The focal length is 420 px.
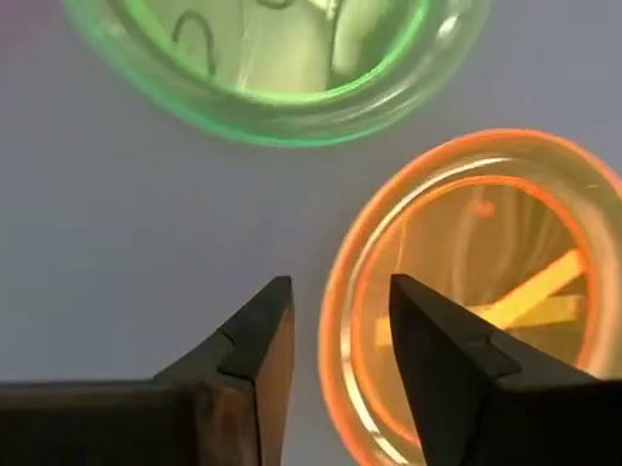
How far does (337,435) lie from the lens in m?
0.166

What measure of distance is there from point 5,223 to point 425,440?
13.6 centimetres

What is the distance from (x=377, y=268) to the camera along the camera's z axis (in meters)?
0.166

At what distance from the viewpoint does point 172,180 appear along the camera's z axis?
0.472 ft

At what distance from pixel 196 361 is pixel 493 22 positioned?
0.183 m

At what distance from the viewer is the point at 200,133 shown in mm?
146

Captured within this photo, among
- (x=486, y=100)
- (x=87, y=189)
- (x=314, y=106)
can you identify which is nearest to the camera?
(x=87, y=189)

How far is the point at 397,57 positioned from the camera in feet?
0.542

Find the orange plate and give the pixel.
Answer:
(493, 304)

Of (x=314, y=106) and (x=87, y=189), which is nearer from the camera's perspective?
(x=87, y=189)

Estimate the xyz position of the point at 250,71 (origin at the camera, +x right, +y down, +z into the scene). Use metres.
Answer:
(-0.022, -0.057, 0.149)

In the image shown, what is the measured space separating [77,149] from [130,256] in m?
0.039

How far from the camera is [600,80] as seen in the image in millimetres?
197

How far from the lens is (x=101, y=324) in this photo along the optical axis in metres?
0.139

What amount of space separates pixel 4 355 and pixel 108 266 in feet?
0.140

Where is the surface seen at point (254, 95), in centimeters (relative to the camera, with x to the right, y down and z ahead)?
(-2.0, -4.9, 15.0)

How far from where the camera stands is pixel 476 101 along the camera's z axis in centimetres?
17.8
